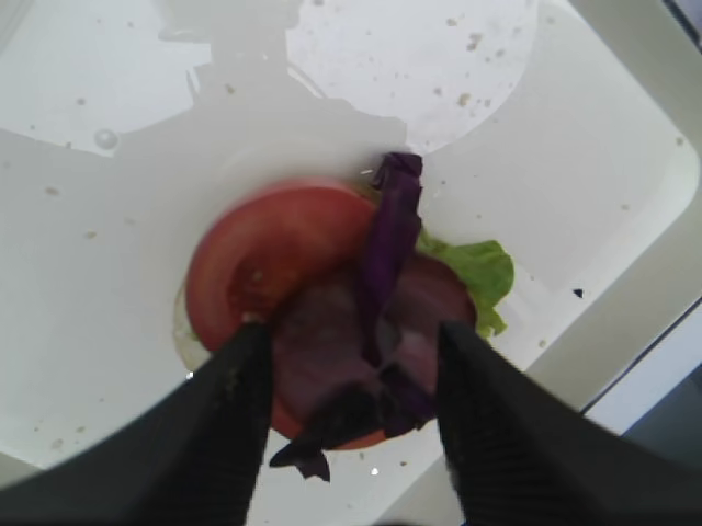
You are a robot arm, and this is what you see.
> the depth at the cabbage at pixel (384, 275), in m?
about 0.139 m
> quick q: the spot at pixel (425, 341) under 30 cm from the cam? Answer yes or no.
yes
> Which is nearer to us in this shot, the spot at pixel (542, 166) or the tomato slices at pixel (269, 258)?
the tomato slices at pixel (269, 258)
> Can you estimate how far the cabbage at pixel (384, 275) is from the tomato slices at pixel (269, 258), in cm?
about 3.1 cm
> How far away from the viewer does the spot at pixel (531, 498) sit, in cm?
about 6.6 cm
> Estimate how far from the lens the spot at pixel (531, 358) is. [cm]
about 21.3 cm
